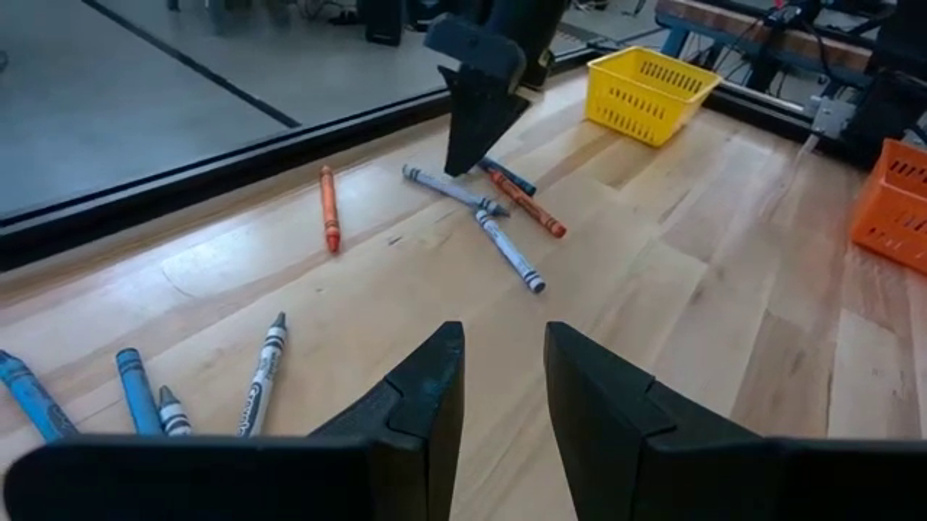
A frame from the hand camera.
wrist camera vertical offset from the tool axis to the blue crayon located at [139, 398]
(Unit: inches) -> Target offset 2.3 inches down.
How much further along its pointing direction must the tool tip go to reach the level of the blue crayon located at [139, 398]? (Unit: inches) -> 2.3 inches.
Quick one: fingertip distance to the red-orange crayon located at [558, 230]? (Unit: inches) -> Something like 9.1 inches.
what's the side-to-side gap from the fingers to the blue crayon located at [139, 398]
(Unit: inches) -> Probably 5.6 inches to the left.
